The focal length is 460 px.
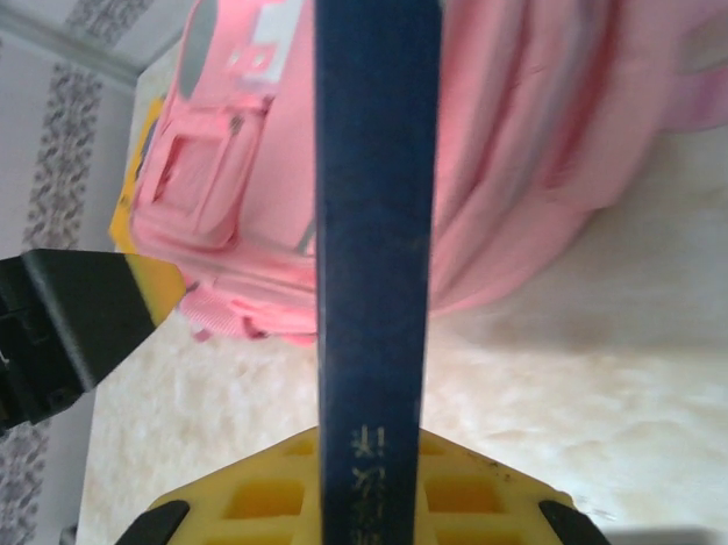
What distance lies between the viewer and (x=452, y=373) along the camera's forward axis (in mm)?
274

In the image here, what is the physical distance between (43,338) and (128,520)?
0.464 meters

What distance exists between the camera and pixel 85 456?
2.252 feet

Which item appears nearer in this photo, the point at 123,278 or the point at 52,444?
the point at 123,278

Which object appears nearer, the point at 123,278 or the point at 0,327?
the point at 0,327

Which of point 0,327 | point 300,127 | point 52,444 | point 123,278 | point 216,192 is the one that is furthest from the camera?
point 52,444

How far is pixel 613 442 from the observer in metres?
0.212

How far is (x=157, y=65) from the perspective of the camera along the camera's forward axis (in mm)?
687

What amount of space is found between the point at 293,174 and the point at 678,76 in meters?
0.208

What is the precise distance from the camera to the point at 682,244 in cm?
20.6

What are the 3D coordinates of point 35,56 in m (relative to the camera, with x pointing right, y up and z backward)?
(-0.493, 0.325, -0.683)

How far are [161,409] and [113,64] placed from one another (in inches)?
22.69

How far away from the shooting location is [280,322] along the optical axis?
0.292 m

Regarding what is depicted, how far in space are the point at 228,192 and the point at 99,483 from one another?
19.51 inches

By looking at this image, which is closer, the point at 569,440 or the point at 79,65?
the point at 569,440

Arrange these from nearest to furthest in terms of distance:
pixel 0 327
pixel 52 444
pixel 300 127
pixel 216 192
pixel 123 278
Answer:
pixel 0 327 < pixel 123 278 < pixel 300 127 < pixel 216 192 < pixel 52 444

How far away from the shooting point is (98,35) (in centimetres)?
70.2

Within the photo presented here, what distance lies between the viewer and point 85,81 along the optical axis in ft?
2.392

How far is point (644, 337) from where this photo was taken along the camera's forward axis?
0.210 meters

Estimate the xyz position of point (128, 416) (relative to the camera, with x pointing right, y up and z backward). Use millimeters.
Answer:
(-296, -181, -568)

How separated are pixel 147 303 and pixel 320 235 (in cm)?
17.7

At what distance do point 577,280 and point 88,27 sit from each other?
78.3 cm

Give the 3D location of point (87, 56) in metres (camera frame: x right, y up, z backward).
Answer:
(-0.437, 0.342, -0.719)
